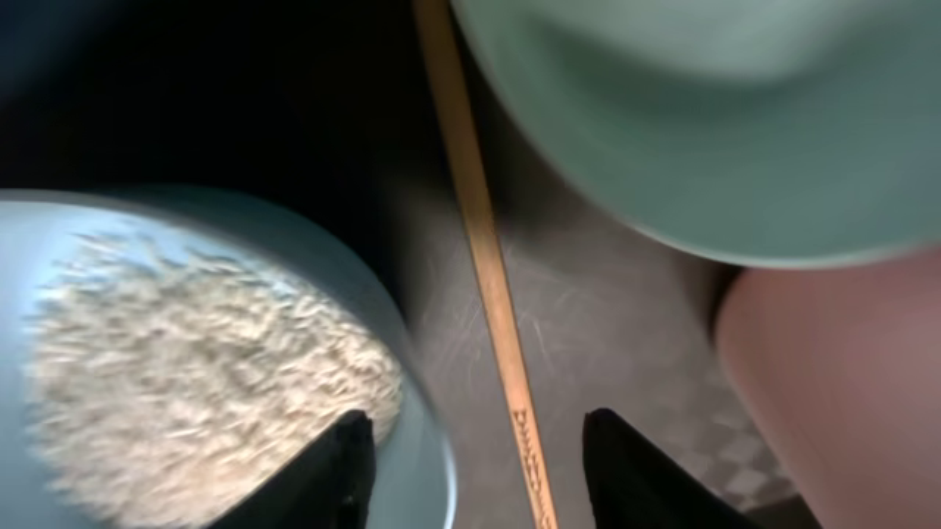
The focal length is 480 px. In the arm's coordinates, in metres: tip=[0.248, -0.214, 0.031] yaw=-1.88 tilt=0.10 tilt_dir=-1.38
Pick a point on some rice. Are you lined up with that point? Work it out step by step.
Rice: at (203, 362)
Going straight down, the gripper lands at: (459, 335)
Offset right in the image ≈ -0.064 m
Offset up in the image ≈ 0.000 m
Image right, in the arm's axes = (cos(yaw), sin(yaw)) = (cos(-1.88), sin(-1.88)) = (-0.304, -0.953)
Image up, in the arm's axes = (-sin(yaw), cos(yaw)) = (0.953, -0.304)
Move = offset right · image right + offset up · image up = -0.064 · (-0.304, -0.953) + 0.000 · (0.953, -0.304) = (0.019, 0.061) m
Goal = tip + move = (0.248, -0.214) + (0.019, 0.061) = (0.267, -0.153) m
Distance to move = √(0.019² + 0.061²) = 0.064 m
Lined up (within 0.02 m)? 0.064 ≥ 0.02, so no
